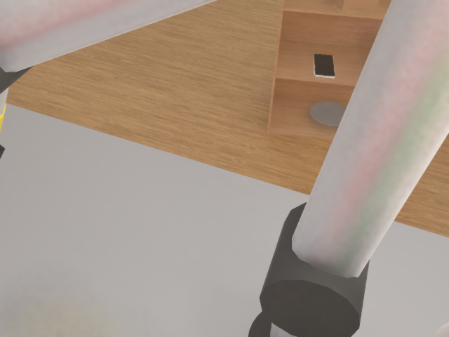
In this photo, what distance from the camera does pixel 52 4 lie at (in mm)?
315

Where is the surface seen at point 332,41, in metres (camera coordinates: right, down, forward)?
(0.428, -0.504, 2.021)

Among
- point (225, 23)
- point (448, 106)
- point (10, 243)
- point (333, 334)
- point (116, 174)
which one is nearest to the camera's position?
point (448, 106)

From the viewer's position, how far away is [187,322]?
588mm

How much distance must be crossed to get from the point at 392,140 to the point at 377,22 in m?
1.793

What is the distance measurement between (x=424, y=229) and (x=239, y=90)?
0.982m

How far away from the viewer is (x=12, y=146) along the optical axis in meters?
0.808

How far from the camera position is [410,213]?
1.724 metres

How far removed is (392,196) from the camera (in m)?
0.334

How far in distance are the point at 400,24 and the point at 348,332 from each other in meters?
0.258

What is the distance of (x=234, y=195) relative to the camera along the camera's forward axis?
2.437 feet

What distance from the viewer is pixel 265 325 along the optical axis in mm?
550

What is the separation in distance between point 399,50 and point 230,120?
5.946ft

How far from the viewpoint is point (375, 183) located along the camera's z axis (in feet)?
1.072

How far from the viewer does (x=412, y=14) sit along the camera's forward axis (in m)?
0.259

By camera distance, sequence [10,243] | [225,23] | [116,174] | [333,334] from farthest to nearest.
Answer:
[225,23]
[116,174]
[10,243]
[333,334]

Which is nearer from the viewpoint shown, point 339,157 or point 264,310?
point 339,157

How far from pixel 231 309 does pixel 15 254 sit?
28.7 centimetres

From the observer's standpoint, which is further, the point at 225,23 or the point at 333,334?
the point at 225,23

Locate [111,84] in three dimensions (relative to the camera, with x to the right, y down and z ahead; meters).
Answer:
(-0.497, -0.370, 2.244)

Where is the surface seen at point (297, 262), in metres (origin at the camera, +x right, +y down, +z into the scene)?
(0.059, 0.075, 0.409)

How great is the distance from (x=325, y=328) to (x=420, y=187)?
153.0 centimetres
